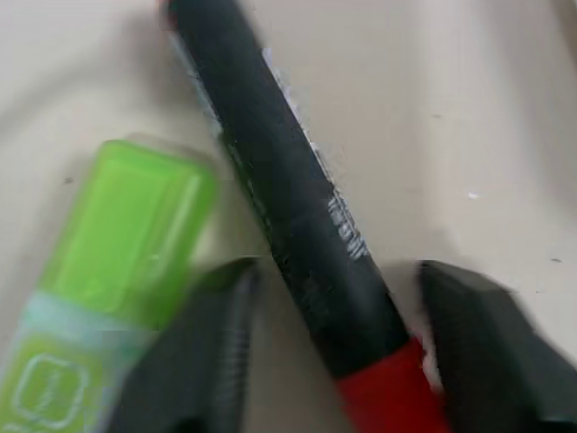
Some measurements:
far object the light green marker at column 111, row 285 vs point column 418, row 97 = point column 418, row 97
the red marker at column 299, row 225 depth value = 8.9 cm
estimated depth of point column 395, row 119 = 10.7 cm
measured distance the light green marker at column 111, row 285 to point column 150, row 112 = 4.1 cm
the red marker at column 299, row 225 → point column 320, row 351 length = 2.5 cm
point column 93, row 93 observed depth = 10.8 cm
distance between point column 395, row 119 and point column 50, row 411 = 9.1 cm
3D dist point column 418, row 97 to point column 93, row 93 = 7.4 cm
